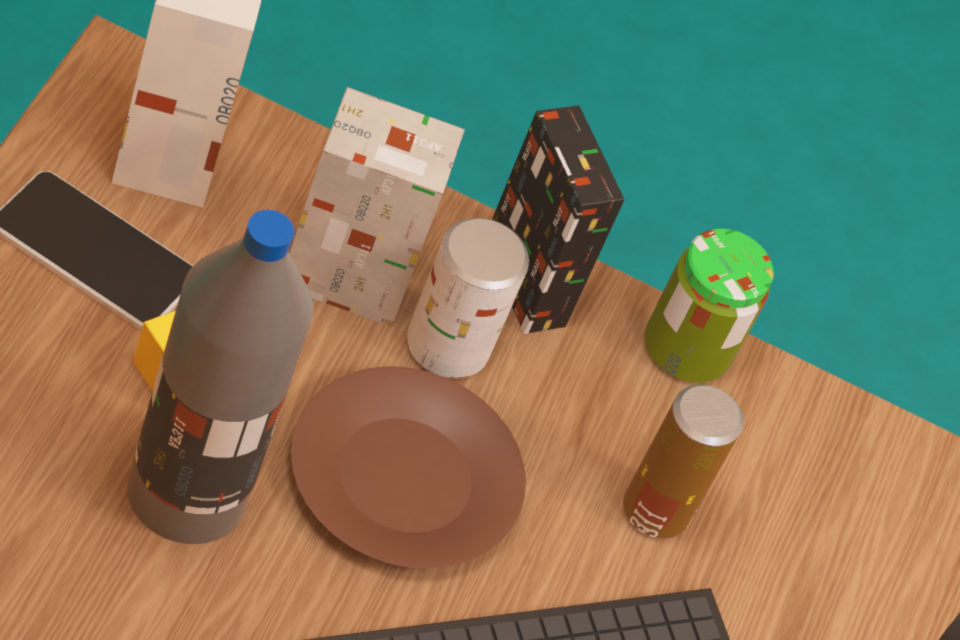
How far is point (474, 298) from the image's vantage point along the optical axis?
2150 mm

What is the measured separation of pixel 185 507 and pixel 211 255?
0.707 ft

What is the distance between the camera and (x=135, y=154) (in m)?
2.23

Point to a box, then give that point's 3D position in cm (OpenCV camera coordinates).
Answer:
(372,204), at (-7.9, -8.4, 214.8)

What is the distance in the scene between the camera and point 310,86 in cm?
344.3

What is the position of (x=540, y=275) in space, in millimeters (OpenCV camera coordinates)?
(46, -34, 2234)

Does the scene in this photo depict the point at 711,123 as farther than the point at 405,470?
Yes

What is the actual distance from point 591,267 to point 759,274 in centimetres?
12.7

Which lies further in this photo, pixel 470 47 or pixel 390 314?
pixel 470 47

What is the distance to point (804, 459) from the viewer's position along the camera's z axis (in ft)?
7.46

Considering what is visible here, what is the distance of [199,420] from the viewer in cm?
197.1

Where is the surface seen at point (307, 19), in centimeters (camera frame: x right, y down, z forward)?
(-20.6, -35.9, 350.5)

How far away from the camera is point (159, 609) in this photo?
6.725 ft

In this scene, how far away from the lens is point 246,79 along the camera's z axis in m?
3.42

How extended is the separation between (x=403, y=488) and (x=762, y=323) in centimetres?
130.6

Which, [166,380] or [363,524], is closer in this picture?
[166,380]

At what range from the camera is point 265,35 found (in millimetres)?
3473

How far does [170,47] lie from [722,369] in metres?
0.50
